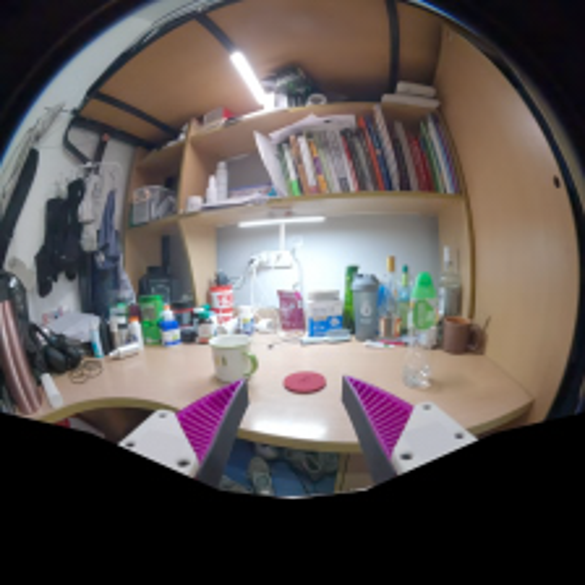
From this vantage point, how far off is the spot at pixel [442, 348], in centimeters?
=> It's about 55.7 centimeters away.
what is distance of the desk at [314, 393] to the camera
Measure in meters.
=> Roughly 0.414 meters.
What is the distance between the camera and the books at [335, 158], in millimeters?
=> Somewhere near 636 millimeters.
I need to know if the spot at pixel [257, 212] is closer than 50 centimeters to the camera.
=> No.
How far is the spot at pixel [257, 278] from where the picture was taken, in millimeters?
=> Close to 1077 millimeters.
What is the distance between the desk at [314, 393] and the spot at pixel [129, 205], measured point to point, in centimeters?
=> Just about 108.2 centimeters.
